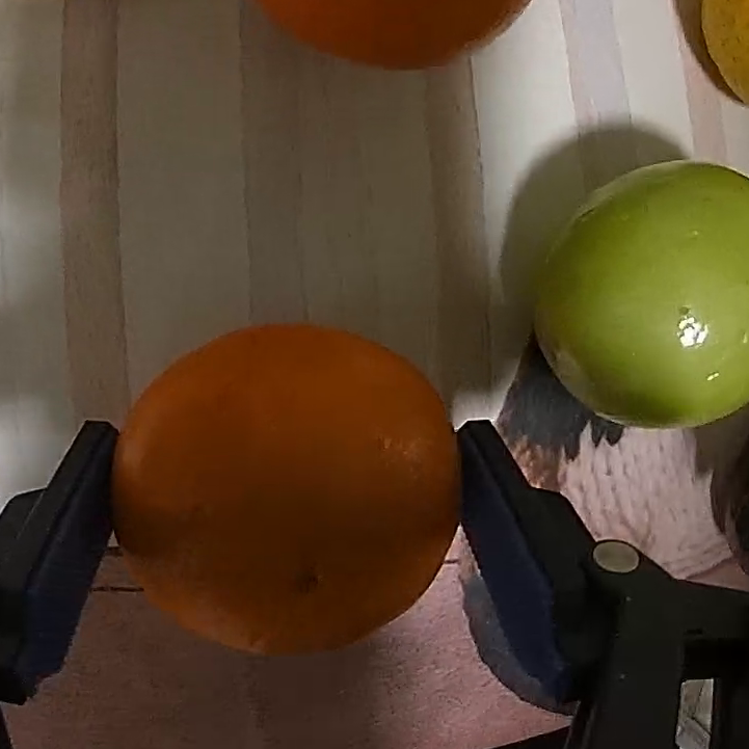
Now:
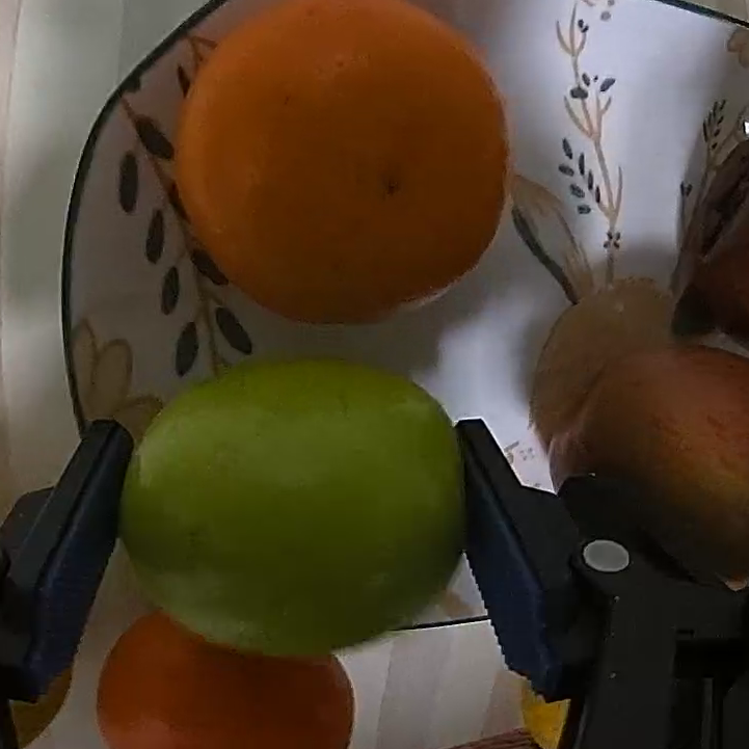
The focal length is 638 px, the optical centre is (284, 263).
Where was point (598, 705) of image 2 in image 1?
on the gripper
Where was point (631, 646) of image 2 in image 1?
on the gripper
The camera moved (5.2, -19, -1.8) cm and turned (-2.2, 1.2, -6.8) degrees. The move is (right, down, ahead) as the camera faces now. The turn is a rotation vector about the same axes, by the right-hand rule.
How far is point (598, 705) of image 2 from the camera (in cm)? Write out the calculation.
In image 1: it moves with the camera, so can't triangulate
Depth by eye ≈ 4.5 cm
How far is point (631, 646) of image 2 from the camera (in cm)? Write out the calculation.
In image 1: it moves with the camera, so can't triangulate
Depth by eye ≈ 5.3 cm
